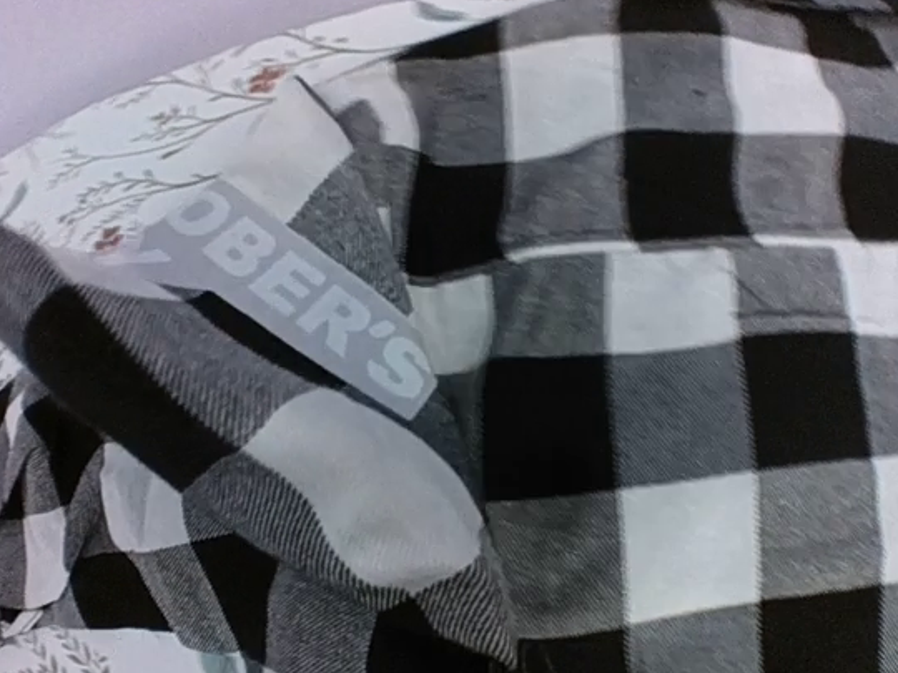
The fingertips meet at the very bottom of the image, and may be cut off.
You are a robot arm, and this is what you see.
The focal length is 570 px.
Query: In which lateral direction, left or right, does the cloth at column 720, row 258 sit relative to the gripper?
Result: Right.
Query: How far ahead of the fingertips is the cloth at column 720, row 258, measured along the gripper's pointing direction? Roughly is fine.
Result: Approx. 0.10 metres.
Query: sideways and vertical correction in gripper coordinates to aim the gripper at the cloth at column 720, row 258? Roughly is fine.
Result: 0.06 metres right, 0.05 metres up.
